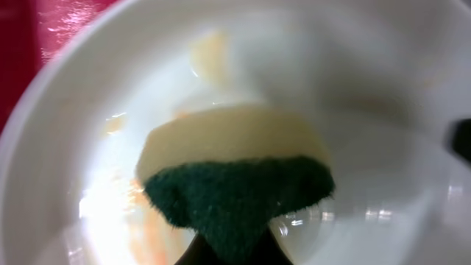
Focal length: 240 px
- What left-right and up-down translation of the end effector aligns it with the white plate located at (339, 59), leaving depth alone, in inches?
- right 1.5 inches and up 2.3 inches
- find the forward offset of the white plate from the fingertips along the tool axis
Measure in inches.
- 0.7 inches
